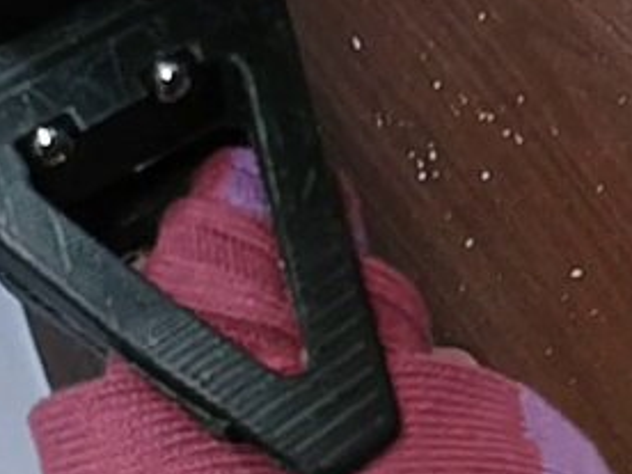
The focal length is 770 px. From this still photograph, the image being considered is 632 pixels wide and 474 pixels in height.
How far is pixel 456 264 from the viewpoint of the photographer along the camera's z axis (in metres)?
0.47

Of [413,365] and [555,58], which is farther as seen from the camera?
[555,58]

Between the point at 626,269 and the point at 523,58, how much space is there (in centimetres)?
13.8

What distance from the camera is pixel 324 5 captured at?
54.7cm

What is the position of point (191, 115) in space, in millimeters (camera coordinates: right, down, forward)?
(-20, -19, 121)

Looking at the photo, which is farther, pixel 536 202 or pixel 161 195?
pixel 536 202

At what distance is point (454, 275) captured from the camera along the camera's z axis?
466mm

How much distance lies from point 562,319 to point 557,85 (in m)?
0.13

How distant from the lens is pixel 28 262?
10.3 centimetres

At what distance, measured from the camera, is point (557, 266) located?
419 mm

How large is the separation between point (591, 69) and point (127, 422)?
373 millimetres

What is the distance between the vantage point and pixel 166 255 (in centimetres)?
11.6

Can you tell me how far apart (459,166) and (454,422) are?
37.2 cm

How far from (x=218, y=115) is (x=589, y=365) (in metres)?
0.34

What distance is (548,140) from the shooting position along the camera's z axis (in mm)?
426

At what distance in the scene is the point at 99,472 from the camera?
0.329 feet

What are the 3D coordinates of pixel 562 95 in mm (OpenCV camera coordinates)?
(140, -80, 420)

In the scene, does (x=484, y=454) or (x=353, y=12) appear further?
(x=353, y=12)

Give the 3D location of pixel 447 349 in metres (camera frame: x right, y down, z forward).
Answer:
(0.081, 0.069, 0.467)

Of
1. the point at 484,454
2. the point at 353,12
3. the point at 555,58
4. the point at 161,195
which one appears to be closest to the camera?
the point at 484,454

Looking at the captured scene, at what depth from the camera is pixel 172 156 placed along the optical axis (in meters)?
0.13

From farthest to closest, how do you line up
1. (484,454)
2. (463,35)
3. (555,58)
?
(463,35) → (555,58) → (484,454)
